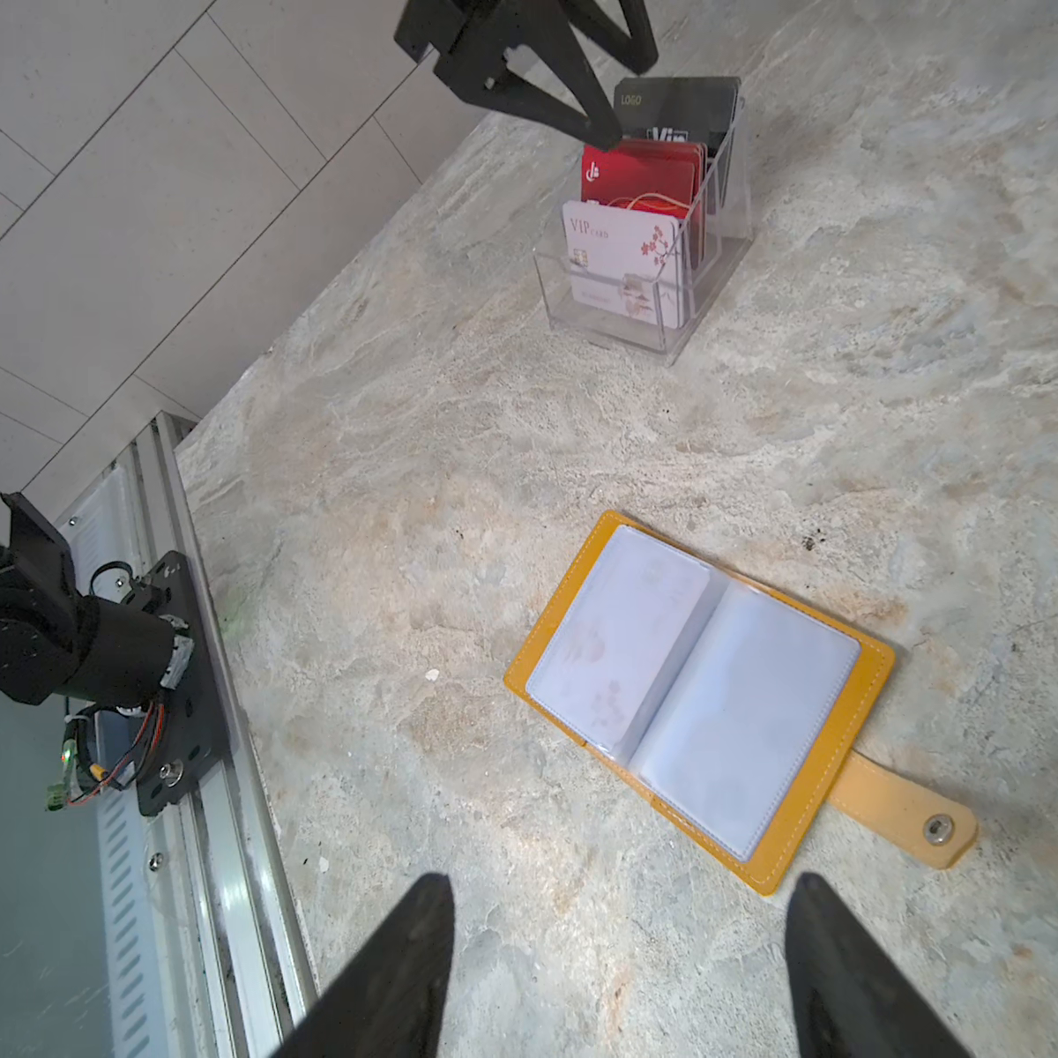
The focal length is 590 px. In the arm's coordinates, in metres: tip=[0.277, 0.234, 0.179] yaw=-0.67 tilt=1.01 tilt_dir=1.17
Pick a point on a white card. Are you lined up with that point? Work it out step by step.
White card: at (624, 265)
Spot straight below the gripper: (771, 908)
Gap right in the image ≈ -0.036 m
Gap up in the image ≈ 0.316 m
Image right, in the arm's axes = (cos(yaw), sin(yaw)) = (cos(-0.67), sin(-0.67)) = (0.784, -0.621)
Image up, in the arm's axes = (-sin(yaw), cos(yaw)) = (0.621, 0.784)
Move = gap right × image right + gap up × image up = -0.036 × (0.784, -0.621) + 0.316 × (0.621, 0.784) = (0.168, 0.270) m
Target = tip + move = (0.277, 0.234) + (0.168, 0.270) = (0.445, 0.504) m
Length of the move = √(0.168² + 0.270²) = 0.318 m
Lined up (within 0.02 m)? 0.318 ≥ 0.02, so no
